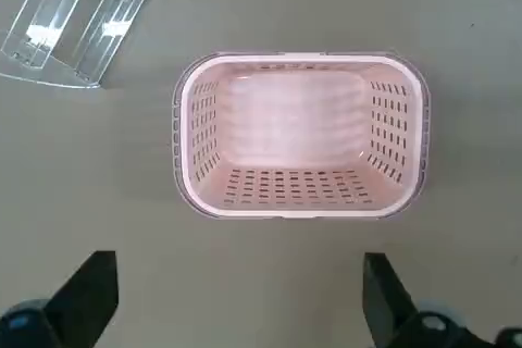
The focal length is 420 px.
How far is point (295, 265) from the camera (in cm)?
70.4
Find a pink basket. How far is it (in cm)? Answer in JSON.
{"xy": [298, 135], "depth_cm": 66.7}
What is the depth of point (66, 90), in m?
0.666
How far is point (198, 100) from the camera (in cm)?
54.2
